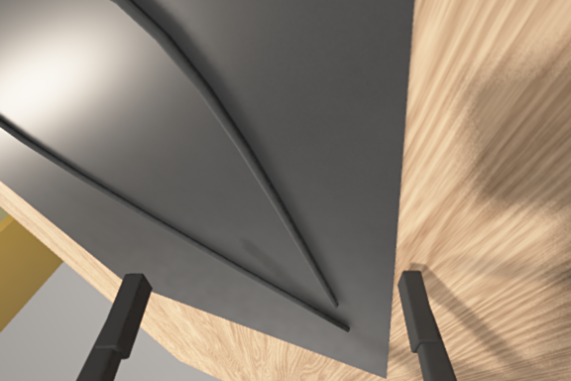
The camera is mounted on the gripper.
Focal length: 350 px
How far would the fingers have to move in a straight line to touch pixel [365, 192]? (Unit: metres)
approx. 0.044 meters
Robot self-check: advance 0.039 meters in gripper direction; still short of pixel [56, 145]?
yes
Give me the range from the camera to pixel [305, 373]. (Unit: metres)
approx. 0.380 meters
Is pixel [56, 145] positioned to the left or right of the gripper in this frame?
left
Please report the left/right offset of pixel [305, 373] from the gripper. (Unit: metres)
0.003 meters right
